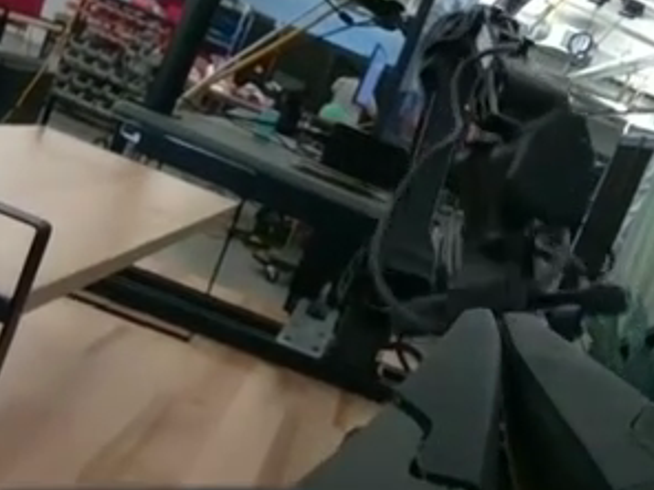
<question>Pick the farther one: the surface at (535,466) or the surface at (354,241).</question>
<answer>surface at (354,241)</answer>
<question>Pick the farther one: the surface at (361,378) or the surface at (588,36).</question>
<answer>surface at (588,36)</answer>
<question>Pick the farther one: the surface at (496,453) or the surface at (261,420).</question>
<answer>surface at (261,420)</answer>
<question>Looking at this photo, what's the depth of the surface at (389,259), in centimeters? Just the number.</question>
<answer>71.4</answer>
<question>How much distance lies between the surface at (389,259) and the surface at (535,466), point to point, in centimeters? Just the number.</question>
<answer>63.4</answer>
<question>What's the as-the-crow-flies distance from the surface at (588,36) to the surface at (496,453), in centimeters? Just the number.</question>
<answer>468.8</answer>
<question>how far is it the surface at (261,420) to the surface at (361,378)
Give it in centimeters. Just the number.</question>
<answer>14.7</answer>
